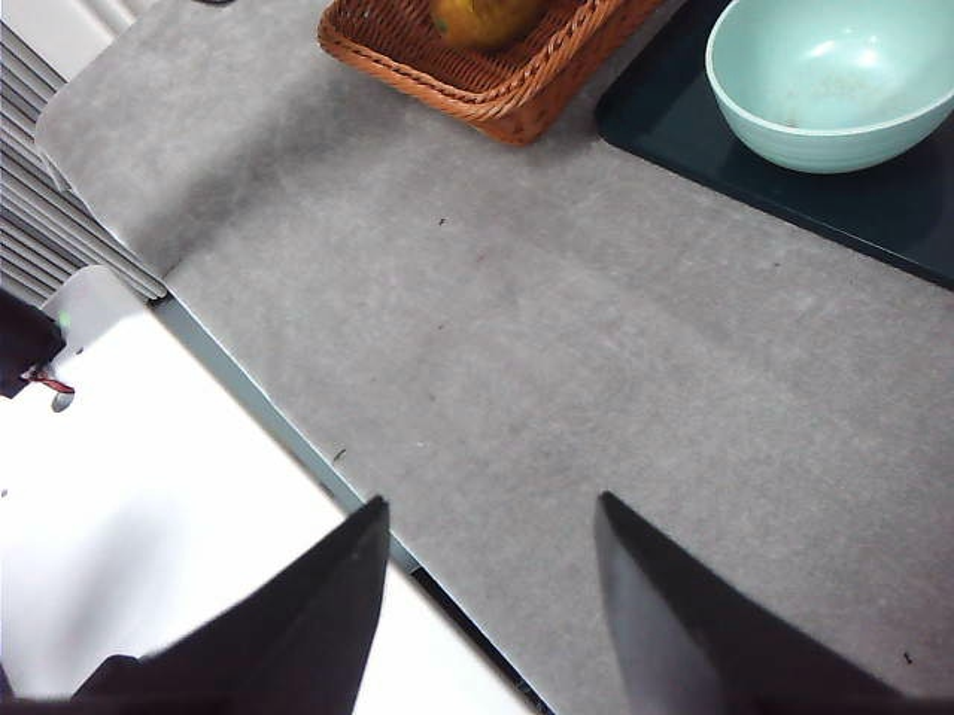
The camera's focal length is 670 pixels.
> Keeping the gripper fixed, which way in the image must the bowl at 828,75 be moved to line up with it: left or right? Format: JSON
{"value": "left"}
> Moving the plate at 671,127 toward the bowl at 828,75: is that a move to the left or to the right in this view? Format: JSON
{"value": "right"}
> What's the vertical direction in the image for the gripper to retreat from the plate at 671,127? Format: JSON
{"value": "down"}
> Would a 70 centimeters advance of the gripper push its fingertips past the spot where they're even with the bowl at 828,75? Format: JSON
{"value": true}
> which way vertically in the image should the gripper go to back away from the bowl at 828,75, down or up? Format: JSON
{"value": "down"}
